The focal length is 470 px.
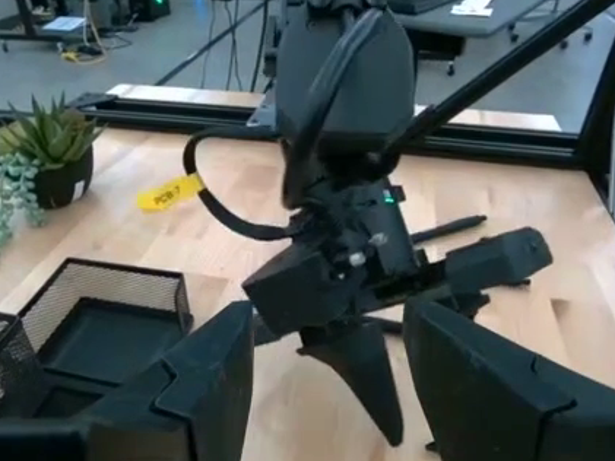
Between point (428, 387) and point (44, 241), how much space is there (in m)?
0.482

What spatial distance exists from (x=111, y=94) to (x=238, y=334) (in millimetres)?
769

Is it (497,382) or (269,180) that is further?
(269,180)

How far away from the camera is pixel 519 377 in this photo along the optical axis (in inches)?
2.72

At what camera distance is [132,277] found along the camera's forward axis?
0.366 metres

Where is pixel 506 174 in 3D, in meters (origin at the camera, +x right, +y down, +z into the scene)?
(0.242, -0.069, 0.592)

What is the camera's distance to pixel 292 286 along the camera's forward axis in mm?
223

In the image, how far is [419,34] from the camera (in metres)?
0.992

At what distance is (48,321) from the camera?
0.352 metres

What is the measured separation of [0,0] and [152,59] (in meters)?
2.824

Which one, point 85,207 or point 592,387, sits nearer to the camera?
point 592,387

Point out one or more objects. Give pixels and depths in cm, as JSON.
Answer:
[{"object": "black organizer", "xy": [88, 321], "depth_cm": 37.4}]

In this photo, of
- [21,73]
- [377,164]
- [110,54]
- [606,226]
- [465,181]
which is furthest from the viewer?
[110,54]

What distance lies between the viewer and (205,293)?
417 millimetres

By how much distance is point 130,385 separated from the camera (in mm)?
66

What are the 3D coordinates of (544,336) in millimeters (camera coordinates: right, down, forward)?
(187, 84, 384)

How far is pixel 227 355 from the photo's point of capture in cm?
7.8

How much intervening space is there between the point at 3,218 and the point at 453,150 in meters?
0.533
